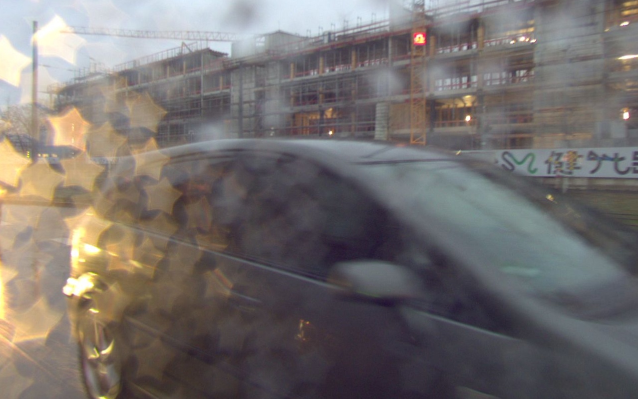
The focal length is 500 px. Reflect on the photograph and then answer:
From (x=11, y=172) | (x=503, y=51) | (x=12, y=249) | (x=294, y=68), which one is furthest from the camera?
(x=294, y=68)

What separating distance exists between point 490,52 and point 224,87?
143 feet

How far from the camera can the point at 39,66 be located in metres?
30.1

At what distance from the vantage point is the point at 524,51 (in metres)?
45.2

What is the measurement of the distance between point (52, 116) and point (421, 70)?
3838 cm

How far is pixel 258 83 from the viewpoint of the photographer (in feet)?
233

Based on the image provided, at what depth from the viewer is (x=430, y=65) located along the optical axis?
50.9 meters

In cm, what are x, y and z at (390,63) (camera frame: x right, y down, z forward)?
(803, -1475, 5453)

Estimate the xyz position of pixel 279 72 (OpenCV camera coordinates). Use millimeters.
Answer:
(-5339, -16924, 67550)

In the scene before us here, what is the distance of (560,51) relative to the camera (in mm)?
41869

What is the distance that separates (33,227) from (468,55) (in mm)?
44833

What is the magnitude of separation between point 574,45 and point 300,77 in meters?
33.9

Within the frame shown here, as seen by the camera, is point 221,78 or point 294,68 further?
point 221,78

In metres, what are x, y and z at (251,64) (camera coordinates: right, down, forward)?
(-9.51, -18.72, 70.26)

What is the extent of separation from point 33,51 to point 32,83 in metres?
1.87

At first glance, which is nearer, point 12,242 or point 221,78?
point 12,242

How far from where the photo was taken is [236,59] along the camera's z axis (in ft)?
233

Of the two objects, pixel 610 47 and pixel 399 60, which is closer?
pixel 610 47

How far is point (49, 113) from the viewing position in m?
25.9

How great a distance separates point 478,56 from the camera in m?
47.2

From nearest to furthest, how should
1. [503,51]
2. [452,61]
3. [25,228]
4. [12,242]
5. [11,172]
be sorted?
[12,242] < [25,228] < [11,172] < [503,51] < [452,61]

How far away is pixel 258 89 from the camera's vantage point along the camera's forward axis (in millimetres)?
70582

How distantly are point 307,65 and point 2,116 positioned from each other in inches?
1742
